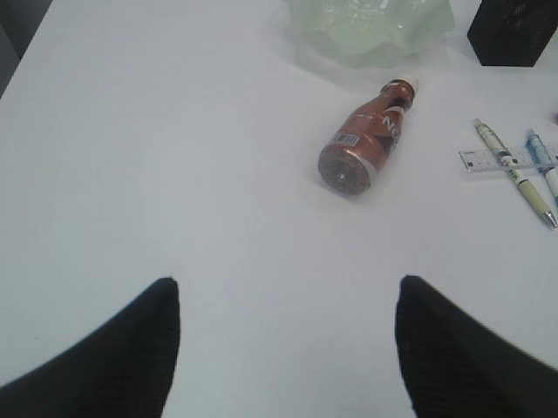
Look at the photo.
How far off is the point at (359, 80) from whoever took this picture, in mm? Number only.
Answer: 535
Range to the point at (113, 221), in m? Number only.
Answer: 0.394
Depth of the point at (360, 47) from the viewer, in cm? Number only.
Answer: 57.4
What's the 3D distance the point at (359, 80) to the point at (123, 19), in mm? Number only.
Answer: 331
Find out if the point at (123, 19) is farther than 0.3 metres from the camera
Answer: yep
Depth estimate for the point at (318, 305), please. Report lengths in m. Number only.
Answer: 0.354
